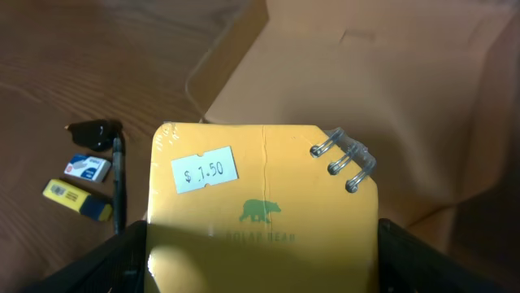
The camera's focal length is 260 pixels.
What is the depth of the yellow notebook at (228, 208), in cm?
8.4
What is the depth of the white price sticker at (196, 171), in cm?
8.4
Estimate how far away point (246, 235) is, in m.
0.083
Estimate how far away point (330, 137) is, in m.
0.091
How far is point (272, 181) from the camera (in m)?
0.087
